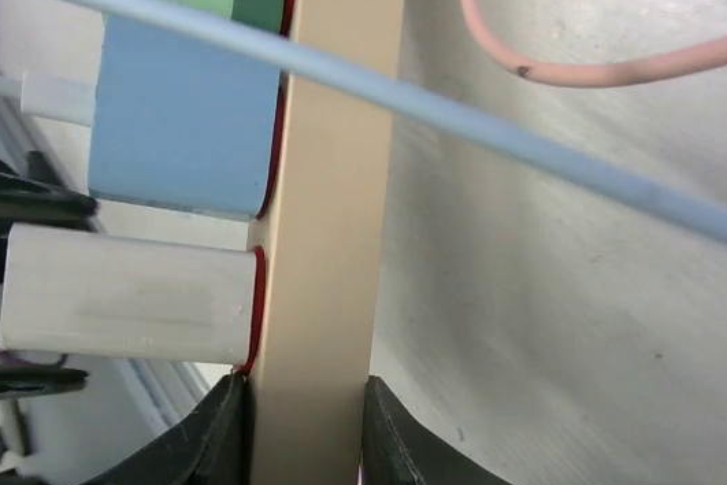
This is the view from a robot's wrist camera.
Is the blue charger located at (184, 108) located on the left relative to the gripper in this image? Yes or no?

yes

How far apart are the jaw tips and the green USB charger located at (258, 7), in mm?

97 mm

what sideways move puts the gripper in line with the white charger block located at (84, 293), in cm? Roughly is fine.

left by 5 cm

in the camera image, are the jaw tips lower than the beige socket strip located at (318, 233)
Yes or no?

yes

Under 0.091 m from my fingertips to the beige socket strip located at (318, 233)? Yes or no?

yes

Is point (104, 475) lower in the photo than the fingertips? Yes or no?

yes

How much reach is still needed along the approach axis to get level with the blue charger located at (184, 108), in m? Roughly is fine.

0.04 m

